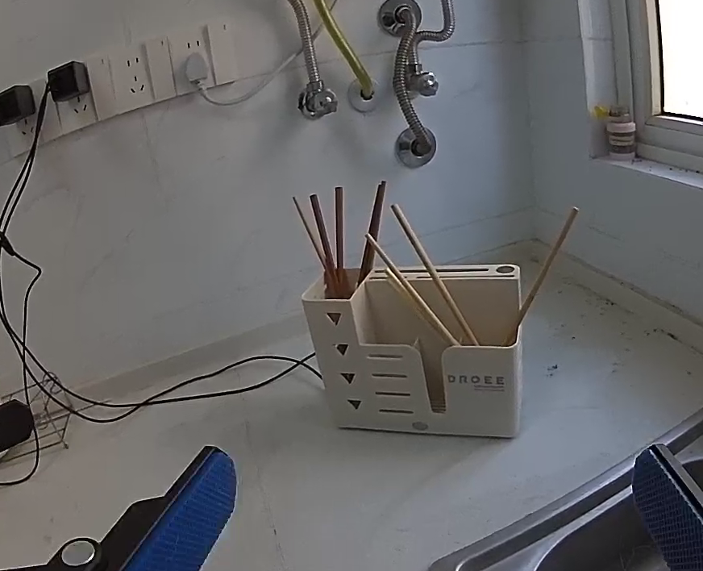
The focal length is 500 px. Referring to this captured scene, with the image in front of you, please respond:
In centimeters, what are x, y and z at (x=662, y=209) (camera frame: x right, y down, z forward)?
(40.8, -10.9, 56.2)

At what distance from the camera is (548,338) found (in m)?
0.65

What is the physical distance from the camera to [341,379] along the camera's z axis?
0.53 meters

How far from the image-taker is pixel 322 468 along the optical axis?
0.51 metres

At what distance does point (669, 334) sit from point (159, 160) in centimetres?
75.7

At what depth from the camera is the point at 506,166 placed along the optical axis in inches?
31.95

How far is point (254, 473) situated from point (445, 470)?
0.21m

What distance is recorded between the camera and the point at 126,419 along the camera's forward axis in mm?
669

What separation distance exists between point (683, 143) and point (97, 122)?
811mm

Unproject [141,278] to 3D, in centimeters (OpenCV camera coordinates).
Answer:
(-31.8, -1.4, 70.1)

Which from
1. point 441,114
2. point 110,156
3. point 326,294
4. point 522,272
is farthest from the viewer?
point 522,272

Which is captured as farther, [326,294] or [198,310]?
[198,310]

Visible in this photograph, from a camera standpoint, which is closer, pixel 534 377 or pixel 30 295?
pixel 534 377

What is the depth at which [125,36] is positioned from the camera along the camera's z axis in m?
0.56

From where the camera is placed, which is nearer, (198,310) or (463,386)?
(463,386)

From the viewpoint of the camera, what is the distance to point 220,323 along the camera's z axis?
0.76 meters

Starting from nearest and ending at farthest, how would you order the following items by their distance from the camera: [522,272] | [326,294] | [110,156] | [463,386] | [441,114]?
[463,386] < [326,294] < [110,156] < [441,114] < [522,272]

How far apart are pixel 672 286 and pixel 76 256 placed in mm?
855

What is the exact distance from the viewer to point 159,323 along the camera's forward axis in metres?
0.73

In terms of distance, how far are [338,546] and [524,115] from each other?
2.365ft

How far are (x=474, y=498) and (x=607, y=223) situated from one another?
1.564 ft

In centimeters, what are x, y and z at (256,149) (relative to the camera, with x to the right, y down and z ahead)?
(-13.9, -19.3, 68.5)

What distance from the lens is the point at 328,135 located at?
708 millimetres
